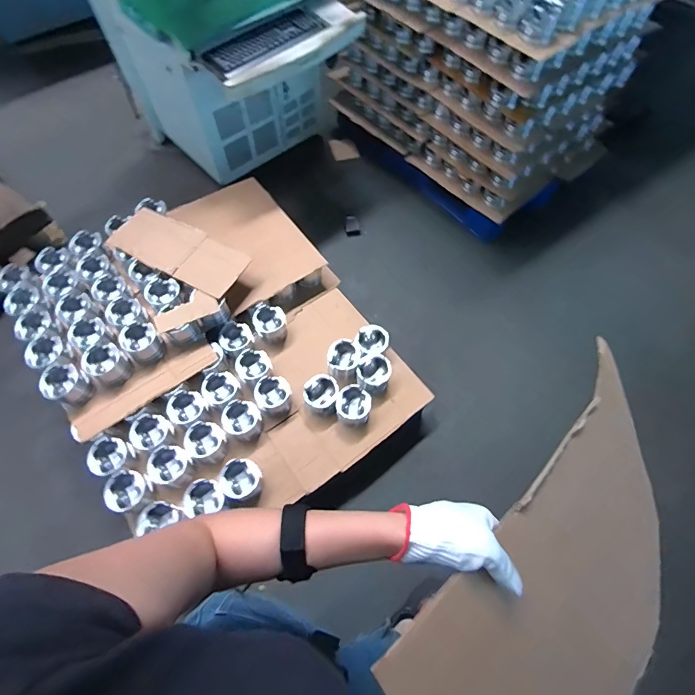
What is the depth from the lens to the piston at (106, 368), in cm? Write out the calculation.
Edges: (89, 348), (124, 383)
Physical size across the view: about 15.8 cm
Size in the image = sqrt((124 - 89)^2 + (383 - 348)^2) = 49 px
Focal length: about 390 px
Depth = focal length * physical size / size in the image = 390 * 15.8 / 49 = 125.8 cm
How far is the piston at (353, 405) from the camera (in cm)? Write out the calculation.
Edges: (354, 384), (354, 426)
Physical size across the view: about 14.2 cm
Size in the image = 426 - 384 = 42 px
Depth = focal length * physical size / size in the image = 390 * 14.2 / 42 = 131.9 cm
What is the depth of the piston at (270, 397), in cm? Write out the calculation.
Edges: (272, 376), (272, 418)
Physical size across the view: about 14.6 cm
Size in the image = 418 - 376 = 42 px
Depth = focal length * physical size / size in the image = 390 * 14.6 / 42 = 135.6 cm
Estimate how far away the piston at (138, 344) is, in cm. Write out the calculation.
Edges: (129, 324), (153, 364)
Physical size across the view: about 15.2 cm
Size in the image = sqrt((153 - 129)^2 + (364 - 324)^2) = 47 px
Depth = focal length * physical size / size in the image = 390 * 15.2 / 47 = 126.1 cm
